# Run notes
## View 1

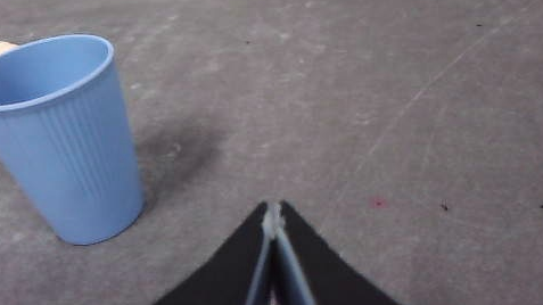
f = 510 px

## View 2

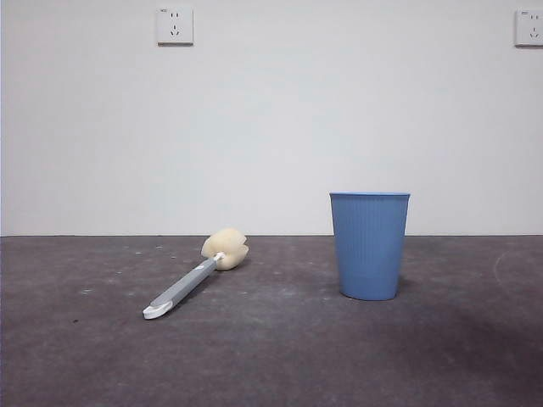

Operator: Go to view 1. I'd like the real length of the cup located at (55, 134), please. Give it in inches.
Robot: 4.9
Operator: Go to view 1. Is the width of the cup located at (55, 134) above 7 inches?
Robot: nope
